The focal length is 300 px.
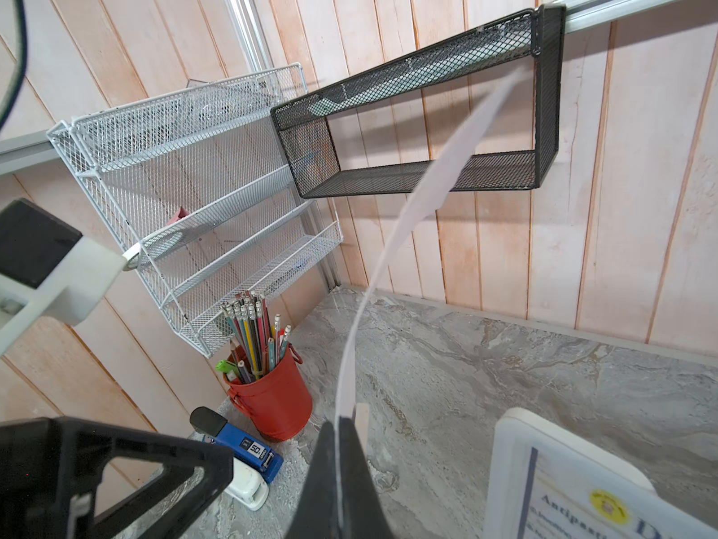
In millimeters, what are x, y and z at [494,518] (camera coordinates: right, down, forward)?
(82, 141, 191)

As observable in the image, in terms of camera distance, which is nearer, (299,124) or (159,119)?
(159,119)

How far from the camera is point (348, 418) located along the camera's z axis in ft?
0.298

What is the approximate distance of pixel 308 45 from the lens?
0.519m

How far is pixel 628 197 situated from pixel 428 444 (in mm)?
373

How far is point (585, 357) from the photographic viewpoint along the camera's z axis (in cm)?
42.8

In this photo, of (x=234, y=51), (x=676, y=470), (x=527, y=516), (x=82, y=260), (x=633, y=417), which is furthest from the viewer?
(x=234, y=51)

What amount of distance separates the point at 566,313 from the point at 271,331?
0.456 metres

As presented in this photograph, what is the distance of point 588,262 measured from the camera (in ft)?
1.458

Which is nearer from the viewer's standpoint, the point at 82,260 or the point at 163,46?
the point at 82,260

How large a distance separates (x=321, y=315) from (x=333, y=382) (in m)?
0.190

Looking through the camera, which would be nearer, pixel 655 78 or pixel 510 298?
pixel 655 78

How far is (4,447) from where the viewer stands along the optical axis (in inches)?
3.31

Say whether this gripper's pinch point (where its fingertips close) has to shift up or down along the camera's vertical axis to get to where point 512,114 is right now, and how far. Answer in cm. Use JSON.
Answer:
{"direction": "up", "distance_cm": 24.0}

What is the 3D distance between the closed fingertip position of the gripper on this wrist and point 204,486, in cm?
9.2

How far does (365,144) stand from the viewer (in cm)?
55.7

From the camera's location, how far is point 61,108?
14.82 inches

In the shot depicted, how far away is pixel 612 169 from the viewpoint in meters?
0.382

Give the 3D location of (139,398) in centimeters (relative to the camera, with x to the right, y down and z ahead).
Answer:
(-37.0, 20.2, 48.2)

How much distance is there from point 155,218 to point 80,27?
25.2cm

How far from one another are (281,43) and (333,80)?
126 millimetres

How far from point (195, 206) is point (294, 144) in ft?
0.658

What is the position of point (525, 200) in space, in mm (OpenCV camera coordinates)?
(239, -94, 453)

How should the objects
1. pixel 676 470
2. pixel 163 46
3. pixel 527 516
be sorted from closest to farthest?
pixel 527 516 → pixel 676 470 → pixel 163 46

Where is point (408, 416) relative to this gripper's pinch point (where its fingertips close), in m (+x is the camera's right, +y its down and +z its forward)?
(0.068, 0.140, 0.328)

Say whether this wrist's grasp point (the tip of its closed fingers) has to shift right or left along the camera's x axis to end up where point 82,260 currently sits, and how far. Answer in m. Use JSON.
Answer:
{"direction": "left", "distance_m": 0.123}

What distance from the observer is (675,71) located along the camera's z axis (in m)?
0.318
